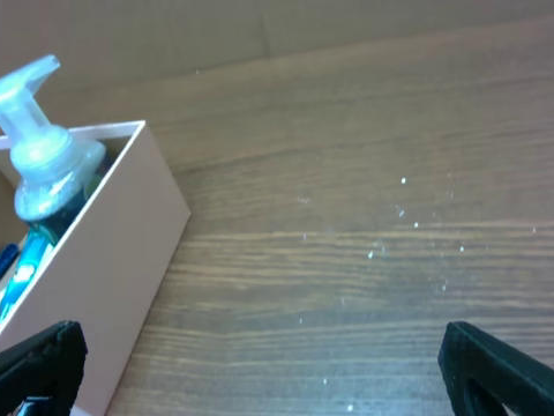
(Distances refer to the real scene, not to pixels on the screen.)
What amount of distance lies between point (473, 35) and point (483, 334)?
54.2 cm

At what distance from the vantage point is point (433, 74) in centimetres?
45.5

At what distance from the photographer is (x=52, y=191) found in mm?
239

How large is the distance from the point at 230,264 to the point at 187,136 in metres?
0.220

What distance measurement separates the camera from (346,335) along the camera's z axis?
0.244 meters

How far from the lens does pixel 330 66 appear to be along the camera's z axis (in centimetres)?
52.6

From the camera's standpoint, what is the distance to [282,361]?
23.9 cm

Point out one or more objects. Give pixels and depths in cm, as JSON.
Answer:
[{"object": "pump bottle", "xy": [37, 156], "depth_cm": 23.5}, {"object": "box wall", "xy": [128, 242], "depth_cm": 25.8}]

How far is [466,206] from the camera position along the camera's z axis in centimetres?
30.3

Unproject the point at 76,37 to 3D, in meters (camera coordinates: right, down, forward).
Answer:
(-0.331, -0.282, 0.597)

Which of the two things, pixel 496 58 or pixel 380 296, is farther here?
pixel 496 58

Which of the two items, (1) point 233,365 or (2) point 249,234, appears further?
(2) point 249,234

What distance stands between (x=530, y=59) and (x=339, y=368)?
42.1 centimetres

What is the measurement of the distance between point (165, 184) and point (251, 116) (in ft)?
0.640

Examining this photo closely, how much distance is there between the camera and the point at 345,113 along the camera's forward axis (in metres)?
0.432

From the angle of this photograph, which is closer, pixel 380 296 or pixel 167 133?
pixel 380 296

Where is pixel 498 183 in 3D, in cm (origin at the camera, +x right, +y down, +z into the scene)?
(18.0, -2.0, 31.4)

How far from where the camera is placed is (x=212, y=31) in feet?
1.886
